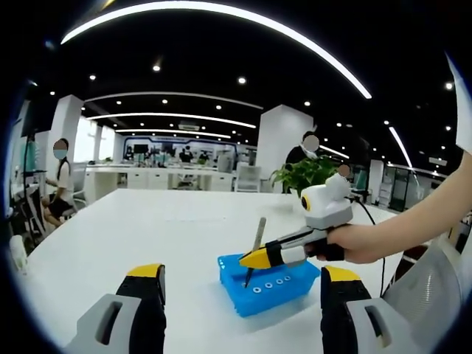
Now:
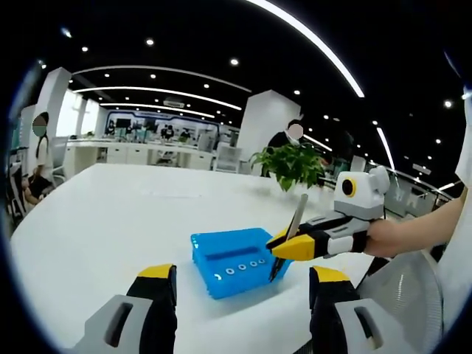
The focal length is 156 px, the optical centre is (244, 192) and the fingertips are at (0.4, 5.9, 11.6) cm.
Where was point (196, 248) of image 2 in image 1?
[223, 270]
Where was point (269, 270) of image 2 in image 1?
[294, 286]
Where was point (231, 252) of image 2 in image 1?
[258, 272]
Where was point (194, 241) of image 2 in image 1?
[221, 263]
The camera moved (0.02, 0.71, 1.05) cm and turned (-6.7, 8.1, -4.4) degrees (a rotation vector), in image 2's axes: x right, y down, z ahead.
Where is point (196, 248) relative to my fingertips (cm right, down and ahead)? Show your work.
In image 1: (223, 270)
Lens distortion: small
With the camera's turn undone = (223, 270) rotated by (6.7, -8.1, 4.4) degrees = (196, 248)
Parallax in x = 196 - 196 = 0 px, too small to triangulate
Depth by eye ≈ 23.0 cm
Right of the camera ≈ -7.7 cm
Down from the camera ≈ 9.1 cm
From the fingertips = (right, down, depth) - fingertips = (-7.7, 9.1, 23.0) - (0.4, 5.9, 11.6) = (-8.1, 3.2, 11.4) cm
Would closing now pinch that exact spot? no
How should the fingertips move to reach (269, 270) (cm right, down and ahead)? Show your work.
In image 1: (294, 286)
Lens distortion: too large to triangulate
Depth by eye ≈ 23.3 cm
Right of the camera ≈ 4.2 cm
Down from the camera ≈ 13.0 cm
From the fingertips = (right, down, depth) - fingertips = (4.2, 13.0, 23.3) - (0.4, 5.9, 11.6) = (3.8, 7.1, 11.7) cm
Would closing now pinch that exact spot? no
